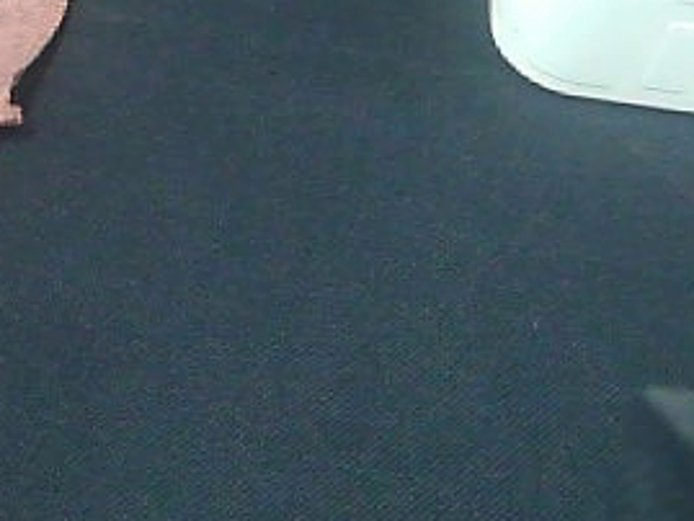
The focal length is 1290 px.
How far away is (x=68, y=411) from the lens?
385 millimetres

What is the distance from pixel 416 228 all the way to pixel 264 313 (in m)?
0.063

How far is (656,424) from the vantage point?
0.384 ft

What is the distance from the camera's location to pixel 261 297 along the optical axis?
417 mm

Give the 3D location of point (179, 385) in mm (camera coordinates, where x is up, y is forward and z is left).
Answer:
(-38, 395, 51)

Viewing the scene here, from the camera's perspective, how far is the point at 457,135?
0.468m

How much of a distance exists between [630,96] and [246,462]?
0.658 feet

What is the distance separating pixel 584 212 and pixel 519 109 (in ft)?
0.162

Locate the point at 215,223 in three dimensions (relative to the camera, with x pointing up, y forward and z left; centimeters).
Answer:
(1.2, 43.2, 4.4)

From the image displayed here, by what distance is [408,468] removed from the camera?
39.0 cm

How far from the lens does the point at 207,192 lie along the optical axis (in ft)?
1.438

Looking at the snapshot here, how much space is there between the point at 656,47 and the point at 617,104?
0.037 meters

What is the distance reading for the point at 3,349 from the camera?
39.3cm

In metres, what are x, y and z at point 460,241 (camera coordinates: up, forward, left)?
(0.007, 0.441, -0.038)

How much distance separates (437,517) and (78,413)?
0.357 ft

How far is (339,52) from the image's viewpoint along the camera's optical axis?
1.588 feet

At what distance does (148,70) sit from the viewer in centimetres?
46.7
